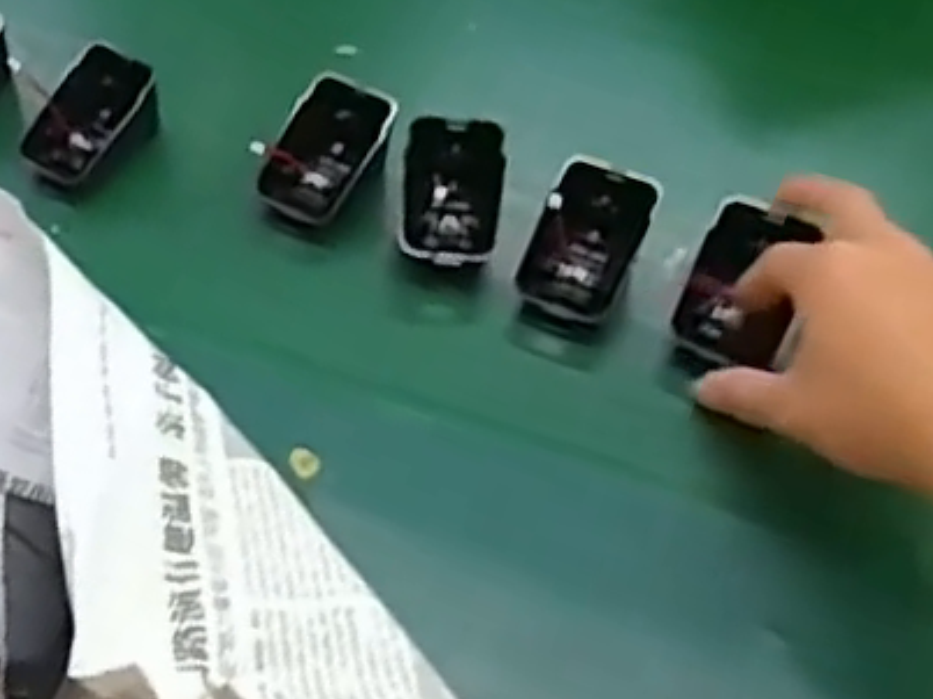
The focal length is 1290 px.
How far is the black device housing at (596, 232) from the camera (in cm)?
55.3
